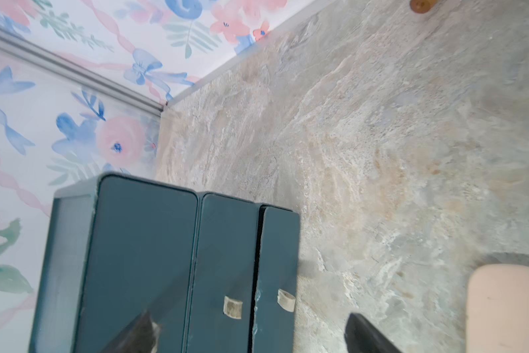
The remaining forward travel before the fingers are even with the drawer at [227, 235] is 4.4 inches.
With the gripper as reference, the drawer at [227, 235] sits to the left.
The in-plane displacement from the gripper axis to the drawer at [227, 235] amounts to 1.1 inches to the left and 1.4 inches down.
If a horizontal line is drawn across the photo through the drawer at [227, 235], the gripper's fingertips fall below it.
